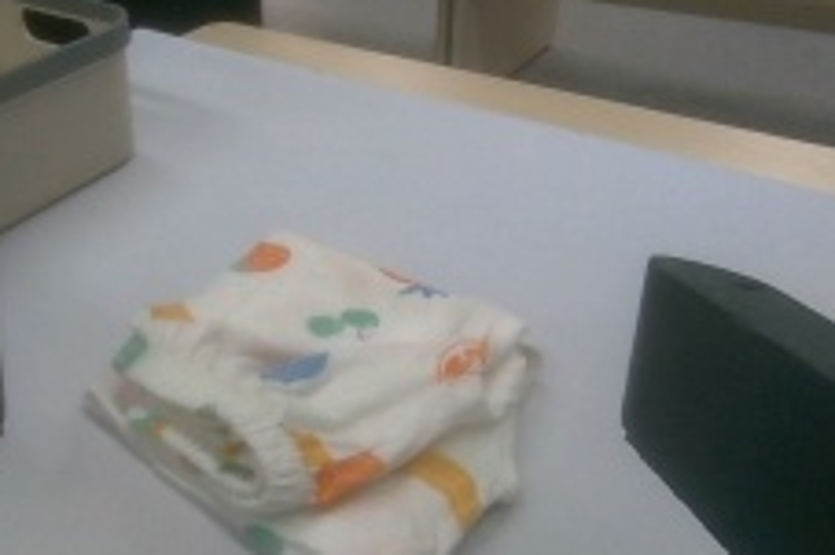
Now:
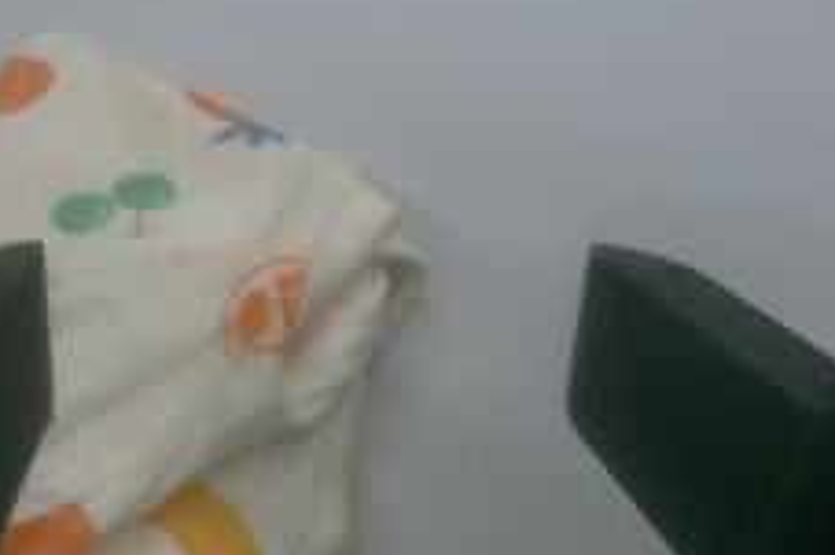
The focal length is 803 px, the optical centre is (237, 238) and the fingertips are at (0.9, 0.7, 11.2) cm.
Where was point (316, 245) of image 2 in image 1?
[487, 334]
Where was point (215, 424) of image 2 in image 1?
[446, 410]
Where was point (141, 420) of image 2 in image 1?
[398, 413]
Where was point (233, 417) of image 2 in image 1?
[458, 405]
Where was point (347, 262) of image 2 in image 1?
[505, 343]
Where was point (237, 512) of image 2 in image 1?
[457, 464]
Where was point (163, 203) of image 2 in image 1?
[374, 324]
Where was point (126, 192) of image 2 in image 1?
[349, 317]
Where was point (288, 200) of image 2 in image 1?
[459, 319]
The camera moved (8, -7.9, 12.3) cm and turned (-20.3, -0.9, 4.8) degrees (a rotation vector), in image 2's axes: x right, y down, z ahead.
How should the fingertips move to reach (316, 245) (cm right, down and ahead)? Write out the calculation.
In image 1: (487, 334)
Lens distortion: small
Without the rotation = (487, 334) rotated by (20.3, 0.9, -4.8) degrees = (503, 23)
Disparity in y = 23 - 245 = -222 px
Pixels from centre = 23 - 238 = -215 px
Depth = (focal length · move down - pixels from centre · move ahead) / disparity = (803 · (-7.9) - (-215) · 12.3) / (-222) = (-6343.7 - (-2644.5)) / (-222) = -3699.2 / (-222) = 16.7 cm
Right of the camera = (x - centre x) · depth / focal length = (316 - 237) · 16.7 / 803 = 1.6 cm
Down from the camera = (y - centre y) · depth / focal length = (245 - 238) · 16.7 / 803 = 0.1 cm
Offset = (right, down, depth) - fingertips = (1.6, 0.1, 16.7) - (0.9, 0.7, 11.2) = (0.7, -0.6, 5.5) cm
Is that point where the fingertips would close? no
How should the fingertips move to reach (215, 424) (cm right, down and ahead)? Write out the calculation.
In image 1: (446, 410)
Lens distortion: small
Without the rotation = (446, 410) rotated by (20.3, 0.9, -4.8) degrees = (459, 104)
Disparity in y = 104 - 424 = -320 px
Pixels from centre = 104 - 238 = -134 px
Depth = (focal length · move down - pixels from centre · move ahead) / disparity = (803 · (-7.9) - (-134) · 12.3) / (-320) = (-6343.7 - (-1648.2)) / (-320) = -4695.5 / (-320) = 14.7 cm
Right of the camera = (x - centre x) · depth / focal length = (215 - 237) · 14.7 / 803 = -0.4 cm
Down from the camera = (y - centre y) · depth / focal length = (424 - 238) · 14.7 / 803 = 3.4 cm
Offset = (right, down, depth) - fingertips = (-0.4, 3.4, 14.7) - (0.9, 0.7, 11.2) = (-1.3, 2.7, 3.5) cm
Is that point where the fingertips would close? no
